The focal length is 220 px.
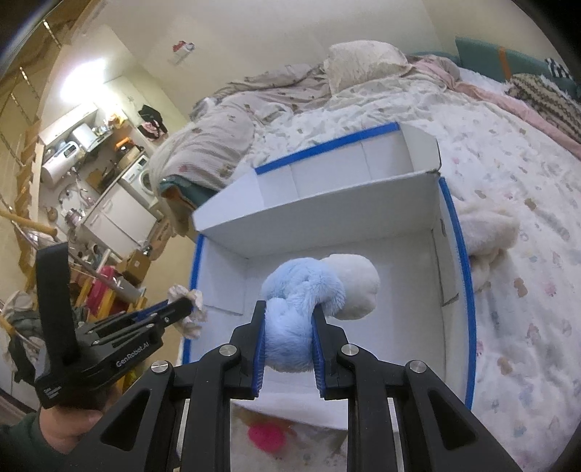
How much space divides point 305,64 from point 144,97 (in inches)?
112.03

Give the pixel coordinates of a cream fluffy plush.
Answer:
(487,232)

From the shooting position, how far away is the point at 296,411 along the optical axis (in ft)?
0.602

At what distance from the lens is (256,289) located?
38.7 centimetres

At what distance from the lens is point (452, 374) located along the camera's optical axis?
0.164 m

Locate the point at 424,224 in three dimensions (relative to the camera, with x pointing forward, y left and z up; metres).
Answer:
(0.260, -0.182, 0.036)

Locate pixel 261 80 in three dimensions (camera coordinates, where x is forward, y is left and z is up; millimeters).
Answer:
(1147, 181, 1129)

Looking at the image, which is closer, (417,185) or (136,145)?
(417,185)

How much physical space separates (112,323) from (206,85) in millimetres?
1769

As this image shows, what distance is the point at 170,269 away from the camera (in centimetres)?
167.9

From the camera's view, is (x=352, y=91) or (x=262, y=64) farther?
(x=262, y=64)

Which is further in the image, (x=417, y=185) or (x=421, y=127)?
(x=421, y=127)

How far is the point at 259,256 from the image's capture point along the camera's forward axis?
0.404m

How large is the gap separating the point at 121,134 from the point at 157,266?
6.839 ft

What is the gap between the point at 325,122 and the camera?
2.336 feet

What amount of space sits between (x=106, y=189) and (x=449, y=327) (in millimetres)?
3096

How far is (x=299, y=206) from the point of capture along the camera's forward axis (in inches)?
10.09

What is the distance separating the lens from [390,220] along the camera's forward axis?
260mm
